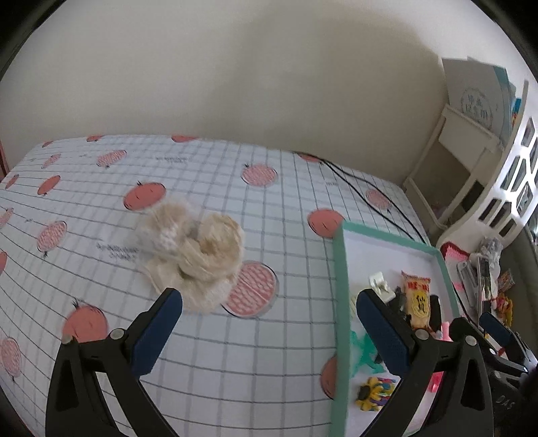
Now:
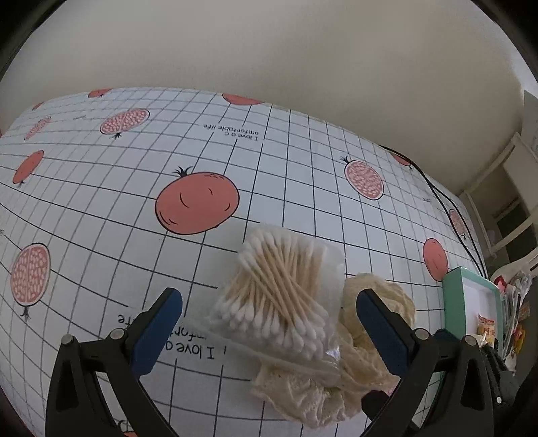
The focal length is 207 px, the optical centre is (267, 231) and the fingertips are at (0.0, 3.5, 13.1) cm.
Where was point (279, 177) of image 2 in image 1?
[191, 181]
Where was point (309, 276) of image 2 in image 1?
[177, 214]
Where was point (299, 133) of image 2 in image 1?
[215, 154]
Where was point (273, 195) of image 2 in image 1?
[184, 190]
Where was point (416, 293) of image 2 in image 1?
[291, 243]
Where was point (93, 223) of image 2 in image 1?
[92, 209]
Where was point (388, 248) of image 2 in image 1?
[263, 214]
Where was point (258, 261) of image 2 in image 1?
[158, 212]
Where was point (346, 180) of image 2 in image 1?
[240, 177]
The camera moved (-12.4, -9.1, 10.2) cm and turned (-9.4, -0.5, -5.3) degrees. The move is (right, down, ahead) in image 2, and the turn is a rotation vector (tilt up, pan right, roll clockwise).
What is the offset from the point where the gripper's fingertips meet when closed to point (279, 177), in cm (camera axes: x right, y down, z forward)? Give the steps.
In image 1: (191, 181)
Lens distortion: too large to triangulate
Estimated depth ≈ 19.6 cm
Right of the camera = (x - centre x) * depth / focal length = (279 - 267) * 19.6 / 207 = 1.1 cm
Down from the camera = (y - centre y) * depth / focal length = (177 - 231) * 19.6 / 207 = -5.1 cm
From the fingertips = (right, down, depth) - fingertips = (1.1, -5.1, 19.6) - (0.0, 3.5, 13.1) = (1.1, -8.6, 6.5) cm
Would closing now pinch that exact spot? no
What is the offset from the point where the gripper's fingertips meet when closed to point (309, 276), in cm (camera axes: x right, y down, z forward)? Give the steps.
In image 1: (177, 214)
Lens distortion: too large to triangulate
Estimated depth ≈ 11.3 cm
Right of the camera = (x - centre x) * depth / focal length = (309 - 267) * 11.3 / 207 = 2.3 cm
Down from the camera = (y - centre y) * depth / focal length = (276 - 231) * 11.3 / 207 = 2.5 cm
From the fingertips = (right, down, depth) - fingertips = (2.3, 2.5, 11.3) - (0.0, 3.5, 13.1) = (2.3, -1.0, -1.8) cm
Would closing now pinch that exact spot? maybe
